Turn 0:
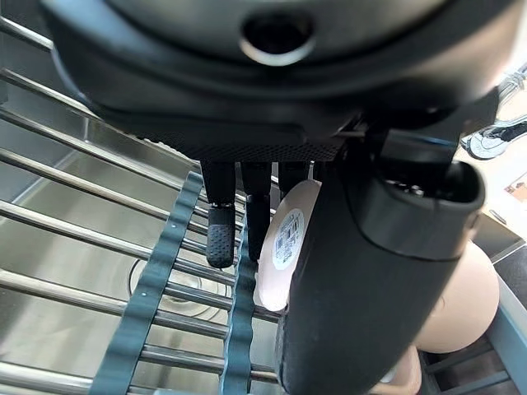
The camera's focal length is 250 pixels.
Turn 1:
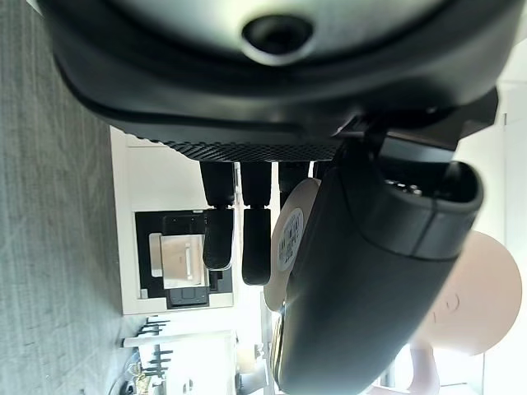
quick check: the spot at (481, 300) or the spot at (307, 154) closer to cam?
The spot at (307, 154).
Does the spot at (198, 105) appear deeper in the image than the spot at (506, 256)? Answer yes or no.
No.
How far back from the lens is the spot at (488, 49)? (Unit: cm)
Approx. 4.3 cm.
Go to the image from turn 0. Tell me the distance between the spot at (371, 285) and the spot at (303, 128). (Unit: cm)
Approx. 4.2 cm.
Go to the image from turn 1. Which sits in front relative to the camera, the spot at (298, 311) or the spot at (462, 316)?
The spot at (298, 311).
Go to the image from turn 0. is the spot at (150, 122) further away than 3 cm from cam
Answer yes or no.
Yes.
